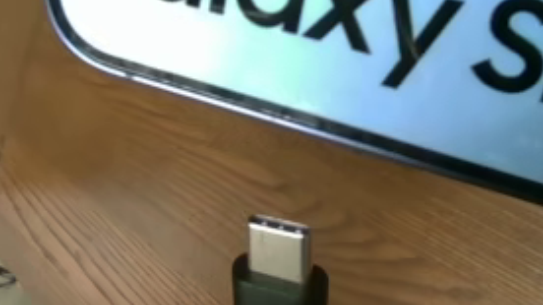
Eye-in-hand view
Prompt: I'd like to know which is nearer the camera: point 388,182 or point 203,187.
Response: Point 388,182.

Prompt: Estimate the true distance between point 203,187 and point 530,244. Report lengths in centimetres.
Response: 29.3 cm.

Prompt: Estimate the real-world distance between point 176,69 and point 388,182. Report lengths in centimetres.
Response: 39.6 cm.

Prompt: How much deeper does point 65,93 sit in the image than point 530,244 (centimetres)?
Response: 37.0 cm.

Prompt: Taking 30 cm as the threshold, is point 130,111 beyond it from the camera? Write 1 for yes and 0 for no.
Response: 1

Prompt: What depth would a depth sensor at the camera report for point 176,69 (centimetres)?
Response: 6.9 cm.

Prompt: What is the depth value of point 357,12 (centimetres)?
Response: 6.1 cm.

